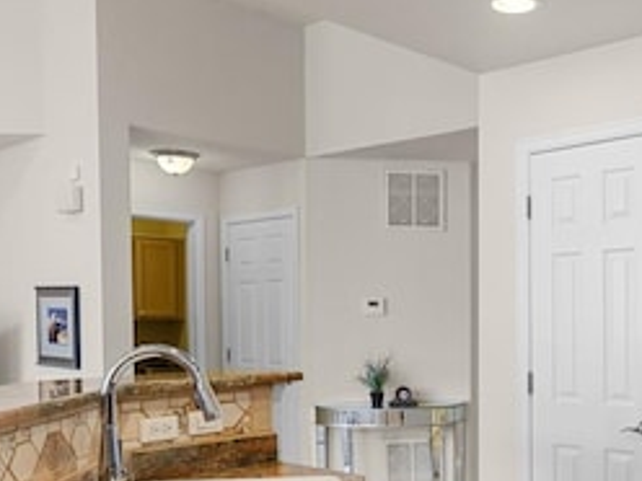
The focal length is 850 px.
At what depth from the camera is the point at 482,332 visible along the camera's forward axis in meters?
3.57

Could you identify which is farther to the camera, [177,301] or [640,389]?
[177,301]

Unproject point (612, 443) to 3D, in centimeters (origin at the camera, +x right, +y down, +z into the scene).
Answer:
(111, 77, 306)

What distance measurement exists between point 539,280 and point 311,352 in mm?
2396

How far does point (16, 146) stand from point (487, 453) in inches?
121

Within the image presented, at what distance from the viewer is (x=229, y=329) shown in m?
6.22

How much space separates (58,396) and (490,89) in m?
2.33

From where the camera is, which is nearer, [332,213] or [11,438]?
[11,438]

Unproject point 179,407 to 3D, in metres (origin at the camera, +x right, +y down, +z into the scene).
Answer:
(-0.39, 0.48, 2.53)

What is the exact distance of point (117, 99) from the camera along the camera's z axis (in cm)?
464

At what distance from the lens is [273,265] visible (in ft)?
19.2

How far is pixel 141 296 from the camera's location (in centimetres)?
659

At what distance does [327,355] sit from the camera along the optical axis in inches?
216

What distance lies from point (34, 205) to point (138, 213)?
1.31 meters

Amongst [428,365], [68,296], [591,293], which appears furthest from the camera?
[428,365]

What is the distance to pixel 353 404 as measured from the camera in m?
5.41

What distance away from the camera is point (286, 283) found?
574cm

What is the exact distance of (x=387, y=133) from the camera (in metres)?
5.09

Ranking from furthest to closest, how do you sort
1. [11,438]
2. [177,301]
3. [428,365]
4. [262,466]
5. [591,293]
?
1. [177,301]
2. [428,365]
3. [591,293]
4. [262,466]
5. [11,438]

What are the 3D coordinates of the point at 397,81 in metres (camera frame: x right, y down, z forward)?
(0.46, -0.90, 5.05)

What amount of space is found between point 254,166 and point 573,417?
11.0 ft

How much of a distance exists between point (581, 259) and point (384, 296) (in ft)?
7.95

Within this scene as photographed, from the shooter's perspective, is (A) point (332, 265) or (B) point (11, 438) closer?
(B) point (11, 438)
